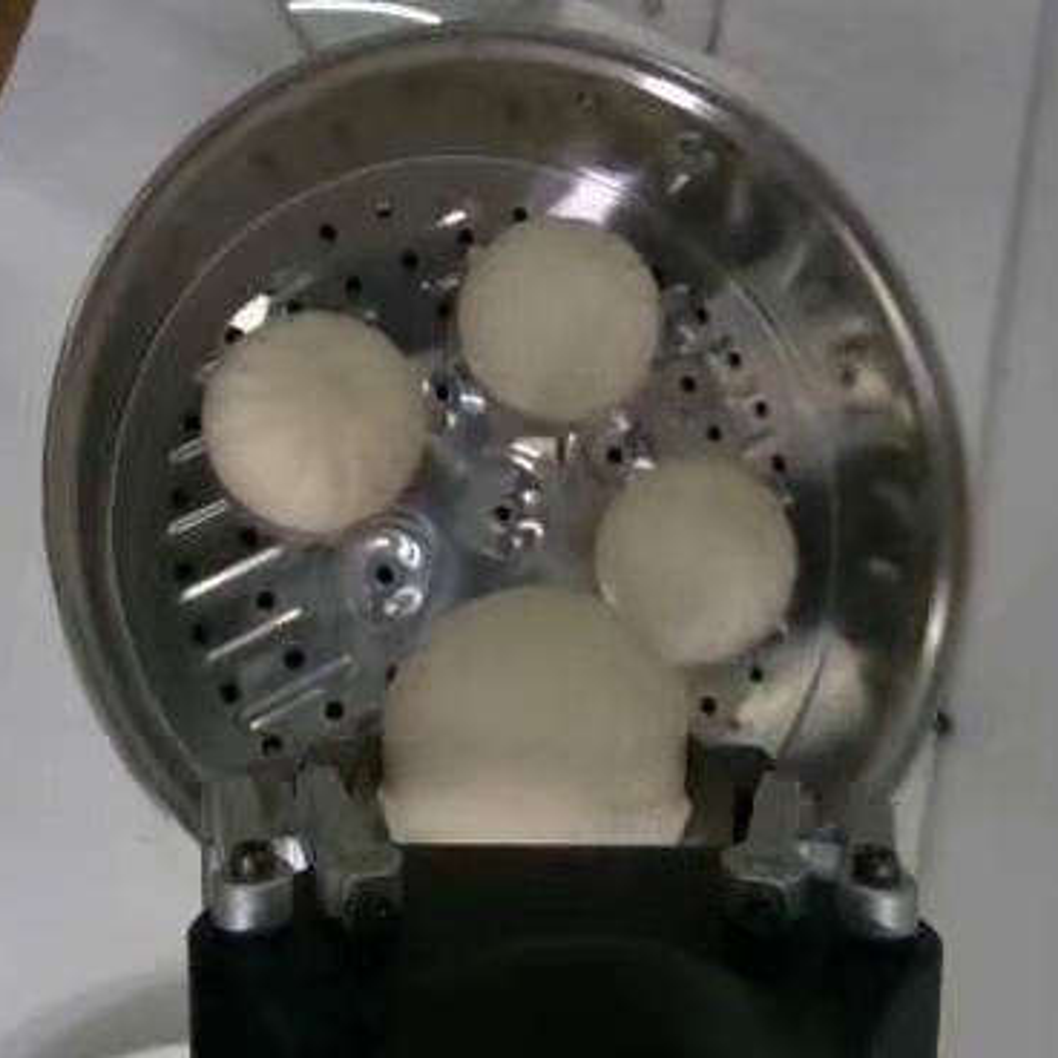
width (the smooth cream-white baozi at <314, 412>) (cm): 7.4
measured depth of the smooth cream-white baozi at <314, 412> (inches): 12.2
